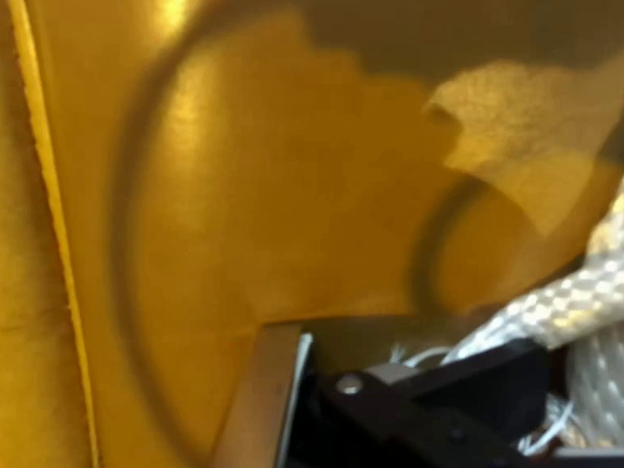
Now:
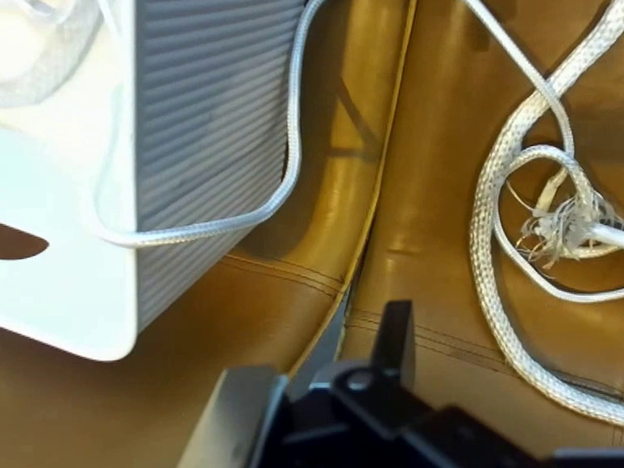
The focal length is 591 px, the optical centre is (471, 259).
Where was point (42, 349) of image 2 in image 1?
out of view
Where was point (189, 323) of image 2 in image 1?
out of view
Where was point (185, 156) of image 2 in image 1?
out of view
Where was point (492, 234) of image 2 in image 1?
out of view
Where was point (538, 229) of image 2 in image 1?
out of view
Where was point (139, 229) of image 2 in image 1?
out of view
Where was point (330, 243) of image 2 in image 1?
out of view
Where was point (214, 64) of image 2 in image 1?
out of view
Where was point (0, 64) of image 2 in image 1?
out of view
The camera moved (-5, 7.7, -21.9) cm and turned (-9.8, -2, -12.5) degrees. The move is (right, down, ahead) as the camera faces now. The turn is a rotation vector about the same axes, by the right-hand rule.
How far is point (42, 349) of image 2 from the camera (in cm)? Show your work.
Same point in image 1: out of view, so can't triangulate
Estimated depth ≈ 33.7 cm
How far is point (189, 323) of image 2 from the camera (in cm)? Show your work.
Same point in image 1: out of view, so can't triangulate
Estimated depth ≈ 36.2 cm
